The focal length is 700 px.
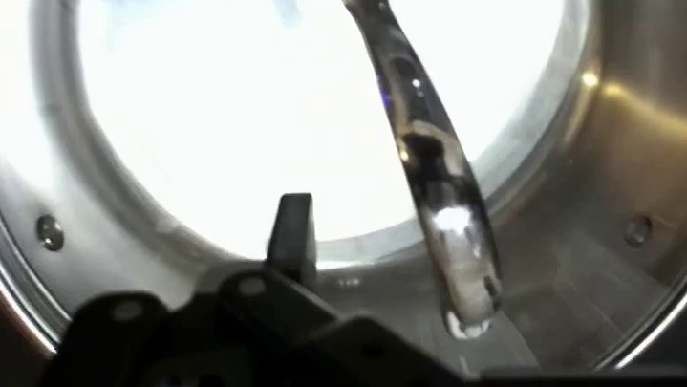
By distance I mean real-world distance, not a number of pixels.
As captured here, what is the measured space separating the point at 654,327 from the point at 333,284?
0.499ft

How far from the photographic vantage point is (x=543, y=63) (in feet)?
1.06

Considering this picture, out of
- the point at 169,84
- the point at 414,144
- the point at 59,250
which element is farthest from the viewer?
the point at 169,84

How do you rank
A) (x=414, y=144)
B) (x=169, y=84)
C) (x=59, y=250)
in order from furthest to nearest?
(x=169, y=84)
(x=59, y=250)
(x=414, y=144)

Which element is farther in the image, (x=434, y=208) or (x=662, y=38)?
(x=662, y=38)

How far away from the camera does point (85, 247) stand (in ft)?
0.90

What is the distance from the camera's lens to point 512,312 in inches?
12.33

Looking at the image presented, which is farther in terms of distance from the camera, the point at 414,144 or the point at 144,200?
the point at 144,200

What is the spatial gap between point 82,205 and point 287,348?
0.22 m

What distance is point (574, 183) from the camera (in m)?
0.32

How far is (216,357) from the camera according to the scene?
115 millimetres

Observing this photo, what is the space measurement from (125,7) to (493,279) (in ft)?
0.67

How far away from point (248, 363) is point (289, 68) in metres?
0.22

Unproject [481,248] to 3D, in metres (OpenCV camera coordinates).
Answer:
(0.033, 0.013, 0.165)

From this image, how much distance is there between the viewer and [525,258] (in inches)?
12.81

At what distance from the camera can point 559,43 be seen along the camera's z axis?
1.053 ft

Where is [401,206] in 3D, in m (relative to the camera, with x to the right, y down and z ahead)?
(0.029, 0.006, 0.344)

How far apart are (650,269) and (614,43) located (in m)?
0.11

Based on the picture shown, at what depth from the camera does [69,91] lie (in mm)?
301

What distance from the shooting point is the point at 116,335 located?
10.5cm

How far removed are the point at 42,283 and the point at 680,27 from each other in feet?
0.81

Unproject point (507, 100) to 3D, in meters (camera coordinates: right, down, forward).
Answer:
(0.079, -0.044, 0.329)

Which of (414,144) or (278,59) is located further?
(278,59)
